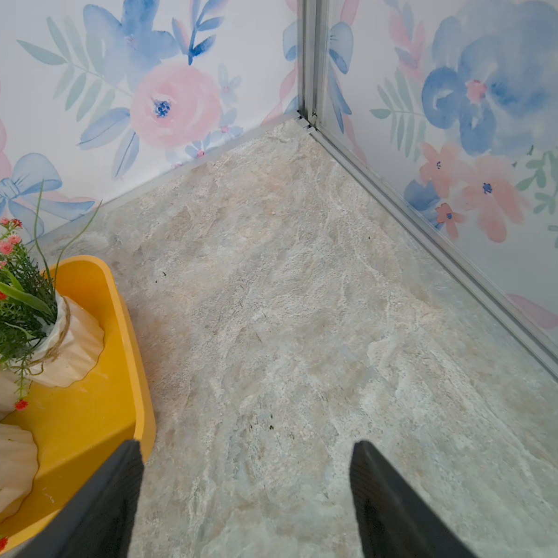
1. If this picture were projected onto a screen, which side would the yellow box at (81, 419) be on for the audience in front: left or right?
left
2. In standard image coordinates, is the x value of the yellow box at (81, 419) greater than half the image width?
no
